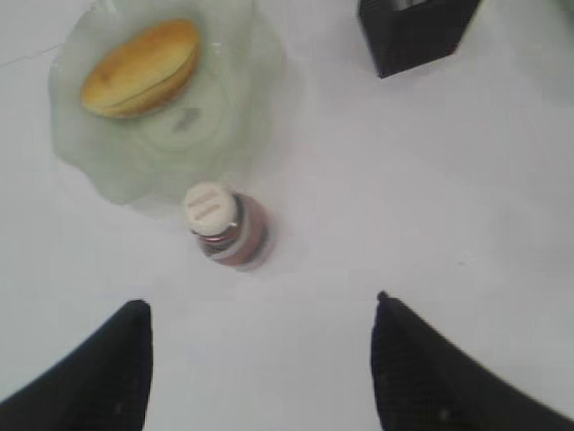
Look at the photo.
When rendering a z-buffer whose values increase with distance from the camera, which has the larger value, the bread at (149, 68) or the bottle at (228, 221)? -> the bread
Would you be wrong to say the bread at (149, 68) is in neither the centre nor the left of the picture? -> yes
